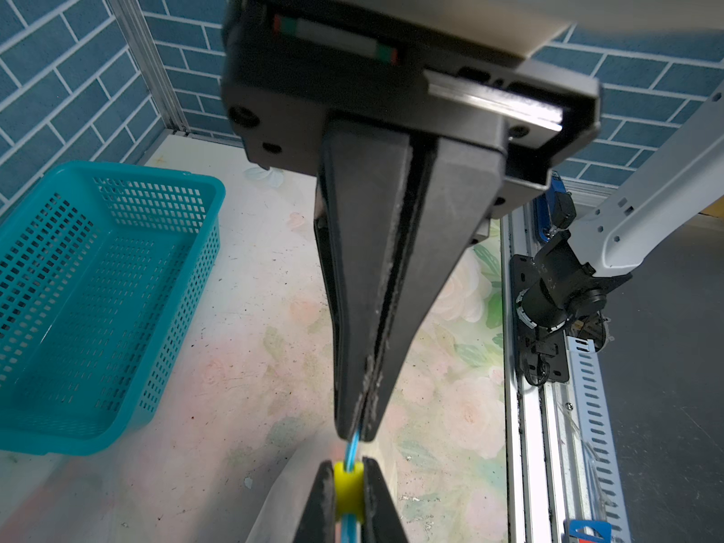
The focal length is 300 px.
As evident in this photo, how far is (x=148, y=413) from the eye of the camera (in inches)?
13.35

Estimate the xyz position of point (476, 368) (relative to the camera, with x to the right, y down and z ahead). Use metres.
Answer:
(0.164, 0.132, 0.437)

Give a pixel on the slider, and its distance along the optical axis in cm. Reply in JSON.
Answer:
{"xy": [348, 491], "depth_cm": 7.6}

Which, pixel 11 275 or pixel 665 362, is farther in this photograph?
pixel 665 362

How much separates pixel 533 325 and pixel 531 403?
10.5 centimetres

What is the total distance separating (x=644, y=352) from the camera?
47.1cm

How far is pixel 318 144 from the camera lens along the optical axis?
81mm

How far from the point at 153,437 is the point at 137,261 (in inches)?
10.52

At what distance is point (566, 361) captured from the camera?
0.444m

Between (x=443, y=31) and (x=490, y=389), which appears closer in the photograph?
(x=443, y=31)

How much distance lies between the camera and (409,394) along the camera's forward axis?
1.340 ft

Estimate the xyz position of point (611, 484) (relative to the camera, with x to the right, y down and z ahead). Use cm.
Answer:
(30.8, 24.6, 37.2)

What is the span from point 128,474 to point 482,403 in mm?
452

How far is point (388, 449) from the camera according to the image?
368 millimetres

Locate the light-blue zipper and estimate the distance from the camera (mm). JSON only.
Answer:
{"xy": [352, 453], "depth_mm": 89}

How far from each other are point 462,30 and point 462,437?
41.7 cm

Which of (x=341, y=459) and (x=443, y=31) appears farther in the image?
(x=341, y=459)

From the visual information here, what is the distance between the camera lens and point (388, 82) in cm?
6.8

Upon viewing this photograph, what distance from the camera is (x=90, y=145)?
0.523 metres
